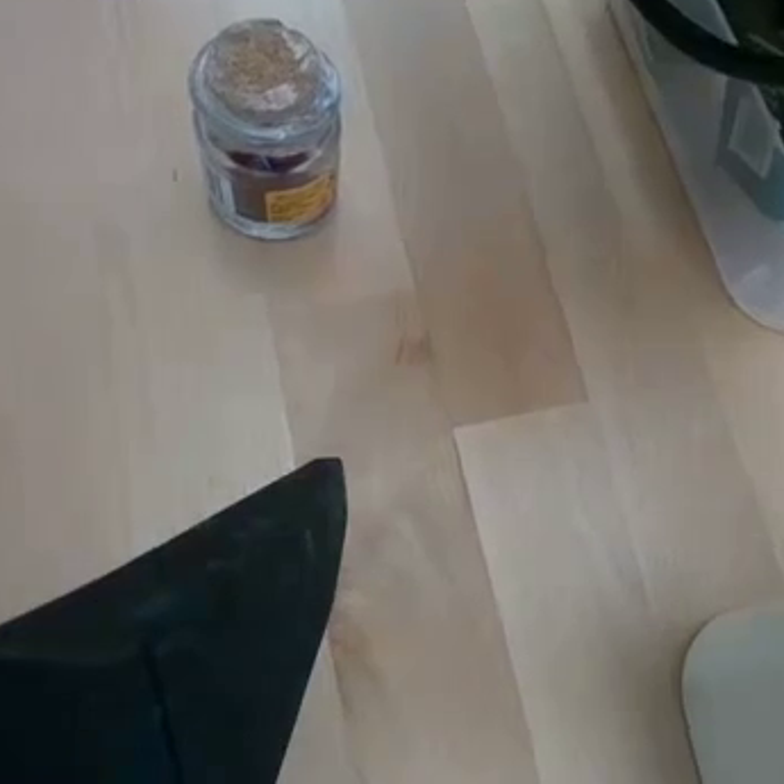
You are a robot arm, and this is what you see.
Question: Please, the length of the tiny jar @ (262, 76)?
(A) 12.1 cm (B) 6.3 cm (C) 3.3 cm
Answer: (B)

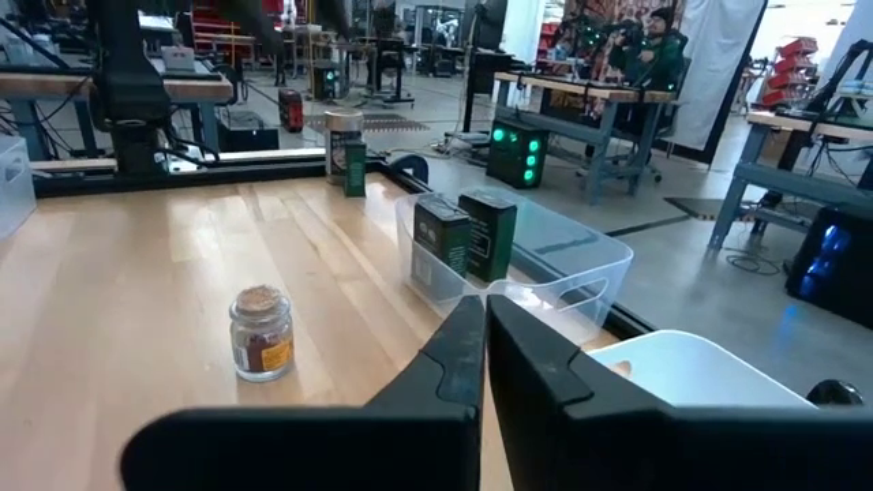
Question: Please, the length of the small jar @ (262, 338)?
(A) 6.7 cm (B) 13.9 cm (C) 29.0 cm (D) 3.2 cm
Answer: (A)

